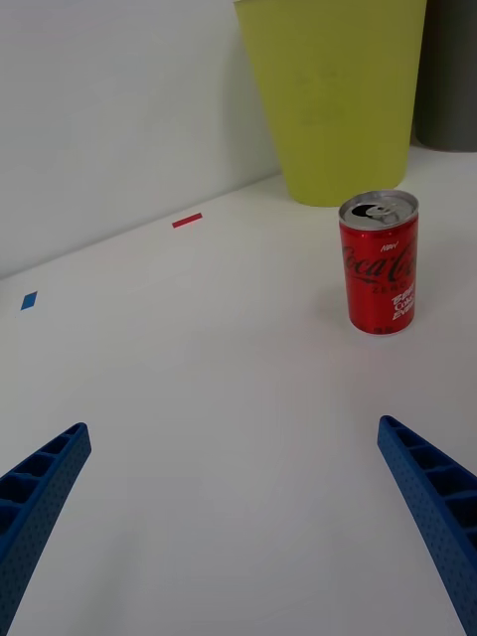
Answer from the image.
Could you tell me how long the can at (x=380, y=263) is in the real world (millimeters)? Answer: 108
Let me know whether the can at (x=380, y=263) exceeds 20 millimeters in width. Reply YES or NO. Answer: YES.
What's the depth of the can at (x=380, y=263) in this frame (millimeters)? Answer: 265
